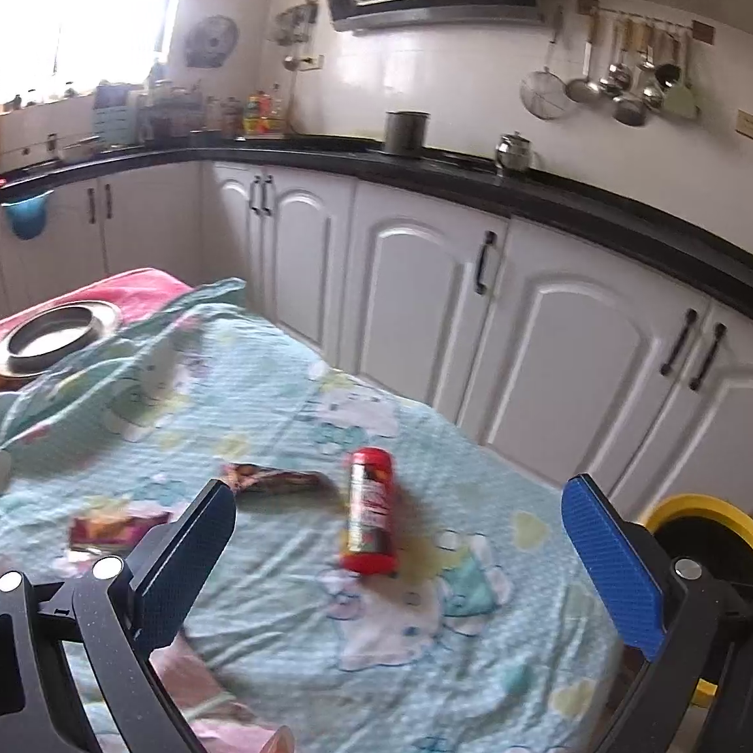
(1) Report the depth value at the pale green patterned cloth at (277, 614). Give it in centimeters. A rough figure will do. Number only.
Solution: 20
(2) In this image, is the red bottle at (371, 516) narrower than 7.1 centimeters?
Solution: yes
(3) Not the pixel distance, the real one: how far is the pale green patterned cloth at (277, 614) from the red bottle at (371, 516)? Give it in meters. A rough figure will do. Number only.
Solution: 0.09
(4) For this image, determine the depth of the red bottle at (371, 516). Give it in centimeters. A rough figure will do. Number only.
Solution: 24
